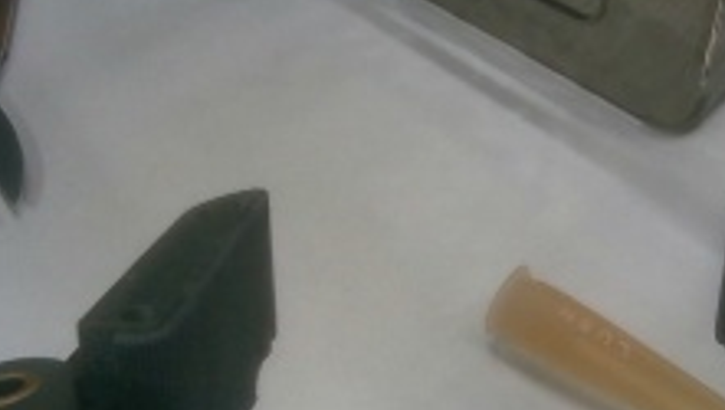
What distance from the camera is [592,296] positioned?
197mm

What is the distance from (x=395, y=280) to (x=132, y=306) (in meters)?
0.146

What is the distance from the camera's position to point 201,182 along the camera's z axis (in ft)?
0.838

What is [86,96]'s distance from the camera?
0.978ft

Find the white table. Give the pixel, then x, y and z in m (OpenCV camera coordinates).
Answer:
(280, 73), at (-0.032, -0.052, 0.286)

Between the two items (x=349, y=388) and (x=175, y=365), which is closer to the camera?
(x=175, y=365)

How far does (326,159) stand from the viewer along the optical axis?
0.251 meters

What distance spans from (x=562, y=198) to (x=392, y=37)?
4.21 inches

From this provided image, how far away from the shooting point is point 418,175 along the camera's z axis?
9.38 inches

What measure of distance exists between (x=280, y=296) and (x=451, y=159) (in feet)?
0.239

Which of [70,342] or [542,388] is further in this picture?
[70,342]

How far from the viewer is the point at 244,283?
0.087 meters

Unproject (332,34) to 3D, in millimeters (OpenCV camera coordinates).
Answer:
(-12, -71, 297)

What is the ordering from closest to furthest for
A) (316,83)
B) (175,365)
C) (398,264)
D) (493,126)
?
1. (175,365)
2. (398,264)
3. (493,126)
4. (316,83)

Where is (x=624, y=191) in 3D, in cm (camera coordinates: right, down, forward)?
(8.3, -0.4, 21.8)

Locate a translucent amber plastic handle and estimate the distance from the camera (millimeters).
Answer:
(631, 375), 169 millimeters

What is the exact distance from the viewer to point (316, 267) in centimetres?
22.3

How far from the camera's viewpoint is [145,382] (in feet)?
0.219

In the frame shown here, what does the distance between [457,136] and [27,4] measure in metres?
0.229
